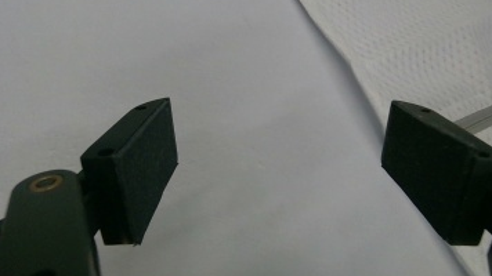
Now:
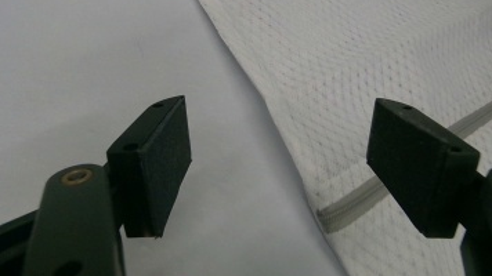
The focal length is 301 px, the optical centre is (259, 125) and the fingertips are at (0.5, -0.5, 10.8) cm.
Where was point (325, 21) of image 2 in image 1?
[392, 9]
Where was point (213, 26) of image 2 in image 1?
[303, 8]
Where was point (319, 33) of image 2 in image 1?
[388, 18]
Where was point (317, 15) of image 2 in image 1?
[385, 4]
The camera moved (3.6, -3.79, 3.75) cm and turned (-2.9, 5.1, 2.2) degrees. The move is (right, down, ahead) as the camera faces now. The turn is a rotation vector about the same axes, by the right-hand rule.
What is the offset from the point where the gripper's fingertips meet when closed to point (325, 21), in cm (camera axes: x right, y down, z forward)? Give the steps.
In image 1: (392, 9)
Lens distortion: small
Corrected for the turn = (392, 9) rotated by (2.9, -5.1, -2.2) degrees = (359, -9)
Parallax in x = 359 - 325 = 34 px
Pixels from centre = 359 - 259 = 100 px
Depth = (focal length × move right - pixels from centre × move ahead) / parallax = (301 × 3.6 - 100 × 3.75) / 34 = (1083.6 - 375) / 34 = 708.6 / 34 = 20.8 cm
Right of the camera = (x - centre x) × depth / focal length = (325 - 259) × 20.8 / 301 = 4.6 cm
Down from the camera = (y - centre y) × depth / focal length = (21 - 125) × 20.8 / 301 = -7.2 cm
From the fingertips = (right, down, depth) - fingertips = (4.6, -7.2, 20.8) - (0.5, -0.5, 10.8) = (4.1, -6.7, 10.0) cm
Is that point where the fingertips would close? no
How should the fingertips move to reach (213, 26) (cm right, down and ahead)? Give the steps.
In image 1: (303, 8)
Lens distortion: small
Corrected for the turn = (303, 8) rotated by (2.9, -5.1, -2.2) degrees = (272, -10)
Parallax in x = 272 - 213 = 59 px
Pixels from centre = 272 - 259 = 13 px
Depth = (focal length × move right - pixels from centre × move ahead) / parallax = (301 × 3.6 - 13 × 3.75) / 59 = (1083.6 - 48.75) / 59 = 1034.85 / 59 = 17.5 cm
Right of the camera = (x - centre x) × depth / focal length = (213 - 259) × 17.5 / 301 = -2.7 cm
Down from the camera = (y - centre y) × depth / focal length = (26 - 125) × 17.5 / 301 = -5.8 cm
From the fingertips = (right, down, depth) - fingertips = (-2.7, -5.8, 17.5) - (0.5, -0.5, 10.8) = (-3.2, -5.3, 6.7) cm
Is that point where the fingertips would close? no
